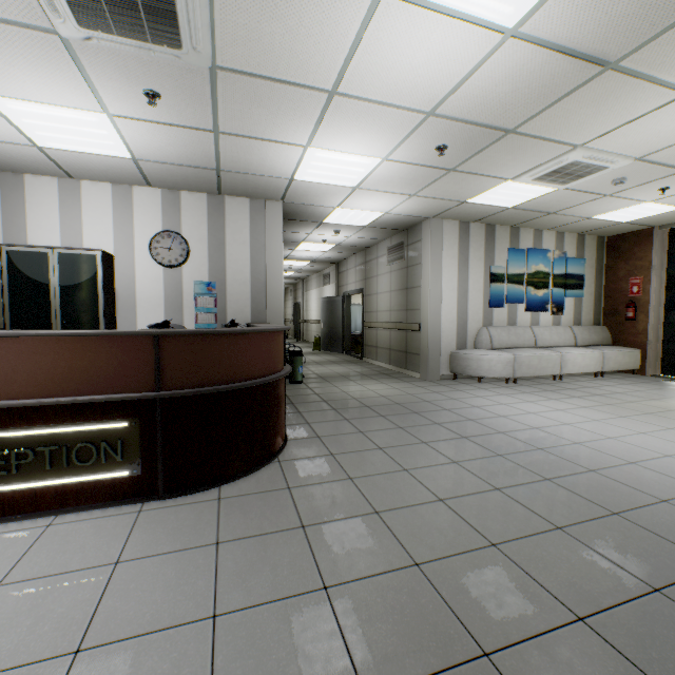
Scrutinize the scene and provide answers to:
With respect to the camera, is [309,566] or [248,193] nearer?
[309,566]

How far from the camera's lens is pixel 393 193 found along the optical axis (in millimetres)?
5449

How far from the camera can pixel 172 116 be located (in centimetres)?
336

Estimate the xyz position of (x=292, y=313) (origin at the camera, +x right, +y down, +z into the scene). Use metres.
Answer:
(-2.81, -1.49, 21.12)

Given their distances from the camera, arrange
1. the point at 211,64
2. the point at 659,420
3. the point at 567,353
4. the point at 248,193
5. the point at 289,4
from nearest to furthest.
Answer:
1. the point at 289,4
2. the point at 211,64
3. the point at 659,420
4. the point at 248,193
5. the point at 567,353

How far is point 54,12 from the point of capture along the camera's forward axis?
2.16 m

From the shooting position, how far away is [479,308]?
7.28 meters

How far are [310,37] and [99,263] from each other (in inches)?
154

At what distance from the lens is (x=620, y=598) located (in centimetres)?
156

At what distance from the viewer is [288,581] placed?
1659 millimetres

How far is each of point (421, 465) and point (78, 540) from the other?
246cm

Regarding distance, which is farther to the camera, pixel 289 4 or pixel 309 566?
pixel 289 4

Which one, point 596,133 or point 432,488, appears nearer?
point 432,488

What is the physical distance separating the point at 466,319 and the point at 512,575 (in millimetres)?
6010

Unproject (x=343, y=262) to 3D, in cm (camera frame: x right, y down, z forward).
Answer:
(20, -265, 1188)

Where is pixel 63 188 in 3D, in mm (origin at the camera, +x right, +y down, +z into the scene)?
(-3960, -2159, 4883)

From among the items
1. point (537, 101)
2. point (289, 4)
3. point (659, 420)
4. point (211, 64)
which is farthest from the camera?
point (659, 420)

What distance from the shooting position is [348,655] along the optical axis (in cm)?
130

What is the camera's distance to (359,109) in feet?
10.6

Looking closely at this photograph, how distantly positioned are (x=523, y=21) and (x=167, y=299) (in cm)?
527

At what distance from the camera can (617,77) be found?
9.20 feet

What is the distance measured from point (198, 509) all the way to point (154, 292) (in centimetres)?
407

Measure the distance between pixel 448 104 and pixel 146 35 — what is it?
8.24 feet
